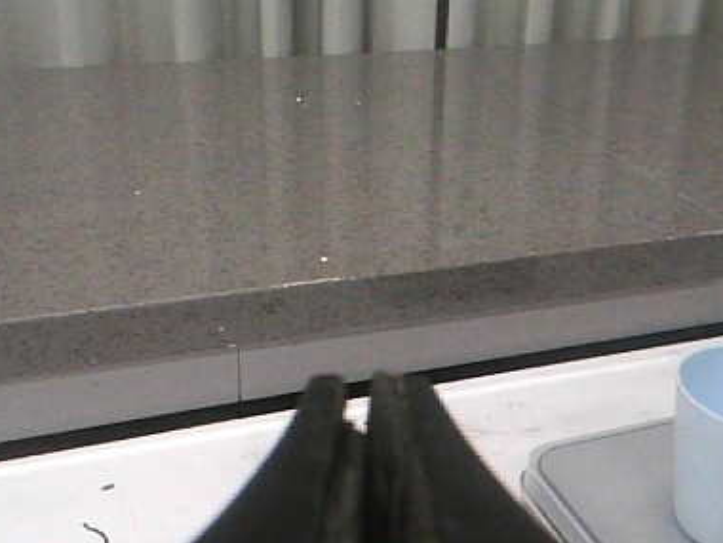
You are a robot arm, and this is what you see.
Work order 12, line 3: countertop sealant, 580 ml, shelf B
checking depth order, the surface at (607, 418) or the scale located at (621, 503) nearer the camera?
The scale located at (621, 503).
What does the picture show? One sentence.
A dark gripper points over a white surface toward a speckled grey-brown countertop, with a light blue round object on a grey flat item at the lower right and pale vertical folds or panels behind.
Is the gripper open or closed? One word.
Closed
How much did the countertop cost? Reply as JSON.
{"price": null, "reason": "can't tell from the photo"}
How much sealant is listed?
580 ml of sealant
Let me check the distance from the surface at (476, 395) to the scale located at (621, 503). Answer in centimeters.
17.3 cm.
